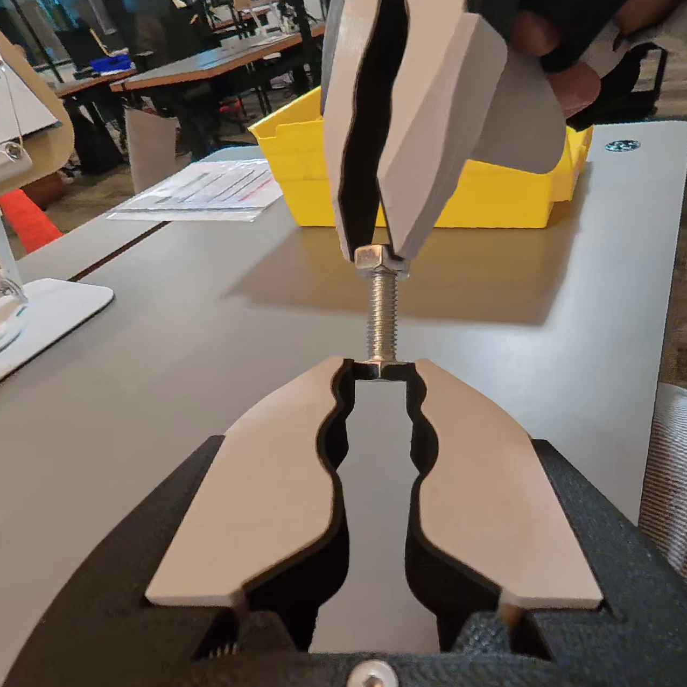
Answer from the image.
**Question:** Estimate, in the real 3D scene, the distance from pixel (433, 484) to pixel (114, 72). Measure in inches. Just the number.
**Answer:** 187.4

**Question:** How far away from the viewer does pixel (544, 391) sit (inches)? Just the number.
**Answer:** 9.5

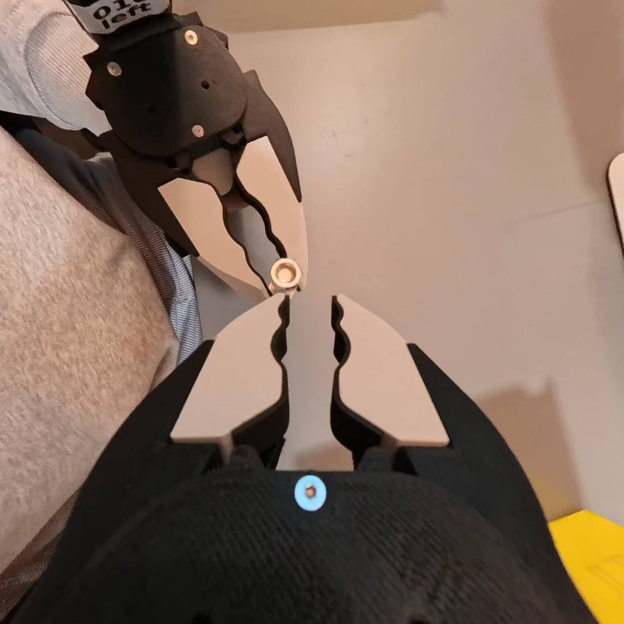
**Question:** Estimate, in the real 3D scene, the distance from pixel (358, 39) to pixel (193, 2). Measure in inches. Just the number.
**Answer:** 6.8

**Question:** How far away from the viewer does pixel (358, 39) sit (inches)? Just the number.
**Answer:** 11.2

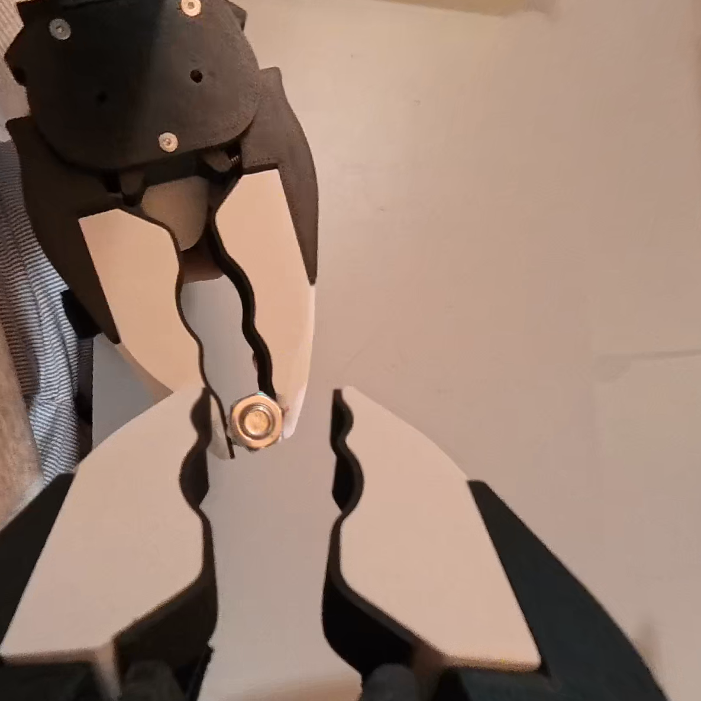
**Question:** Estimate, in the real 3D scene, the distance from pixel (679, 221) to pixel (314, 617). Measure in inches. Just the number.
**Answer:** 15.2

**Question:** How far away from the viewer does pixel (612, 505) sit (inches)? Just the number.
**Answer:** 13.5

